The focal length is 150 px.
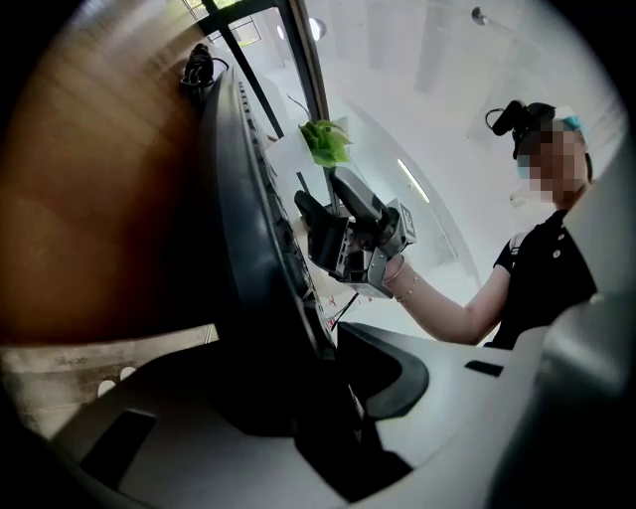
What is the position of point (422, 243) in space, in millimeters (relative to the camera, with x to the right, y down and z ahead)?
(2331, -159, 2884)

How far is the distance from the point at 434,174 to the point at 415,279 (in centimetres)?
210.1

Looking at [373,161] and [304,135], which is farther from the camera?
[373,161]

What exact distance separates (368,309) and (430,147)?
105.71 inches

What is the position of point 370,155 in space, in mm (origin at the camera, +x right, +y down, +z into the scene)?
(1358, -2399, 3305)

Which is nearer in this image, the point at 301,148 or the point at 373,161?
the point at 301,148

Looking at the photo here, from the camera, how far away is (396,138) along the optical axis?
1680 mm

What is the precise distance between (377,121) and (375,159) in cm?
154.6

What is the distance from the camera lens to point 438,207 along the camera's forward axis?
1.503m

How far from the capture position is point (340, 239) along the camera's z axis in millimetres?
209

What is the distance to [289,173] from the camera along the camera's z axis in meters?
0.355

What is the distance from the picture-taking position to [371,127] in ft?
6.608

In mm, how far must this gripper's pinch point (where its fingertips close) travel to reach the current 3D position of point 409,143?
2509

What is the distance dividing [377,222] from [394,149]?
2422 millimetres

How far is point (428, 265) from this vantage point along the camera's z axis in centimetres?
284.3

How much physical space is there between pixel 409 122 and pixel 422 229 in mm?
2086

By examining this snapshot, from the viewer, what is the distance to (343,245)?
206mm

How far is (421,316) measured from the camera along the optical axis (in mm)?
208

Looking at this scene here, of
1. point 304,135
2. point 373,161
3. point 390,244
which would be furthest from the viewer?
point 373,161

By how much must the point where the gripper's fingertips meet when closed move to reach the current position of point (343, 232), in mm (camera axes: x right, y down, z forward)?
(30, -79, 100)

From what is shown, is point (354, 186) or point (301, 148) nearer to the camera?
point (354, 186)

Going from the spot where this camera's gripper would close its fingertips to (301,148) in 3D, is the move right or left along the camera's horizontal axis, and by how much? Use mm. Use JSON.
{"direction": "left", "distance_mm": 41}

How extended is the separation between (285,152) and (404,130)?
2479mm

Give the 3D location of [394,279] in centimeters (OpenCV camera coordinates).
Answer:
(11.4, 4.4, 20.4)

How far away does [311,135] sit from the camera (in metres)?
0.278

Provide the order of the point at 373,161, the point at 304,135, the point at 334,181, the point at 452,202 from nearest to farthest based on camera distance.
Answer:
1. the point at 334,181
2. the point at 304,135
3. the point at 452,202
4. the point at 373,161
